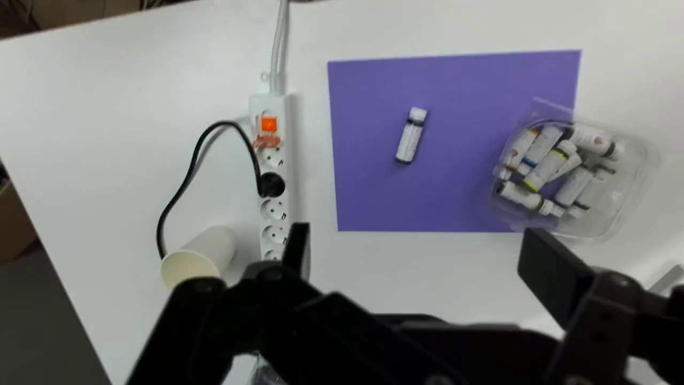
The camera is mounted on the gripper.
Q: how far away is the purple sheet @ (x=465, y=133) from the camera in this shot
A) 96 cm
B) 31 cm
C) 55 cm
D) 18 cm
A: C
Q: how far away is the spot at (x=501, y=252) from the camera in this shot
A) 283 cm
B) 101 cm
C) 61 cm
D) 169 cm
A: C
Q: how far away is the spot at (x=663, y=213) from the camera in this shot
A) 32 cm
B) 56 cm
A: B
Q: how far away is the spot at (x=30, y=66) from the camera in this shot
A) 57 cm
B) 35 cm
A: A
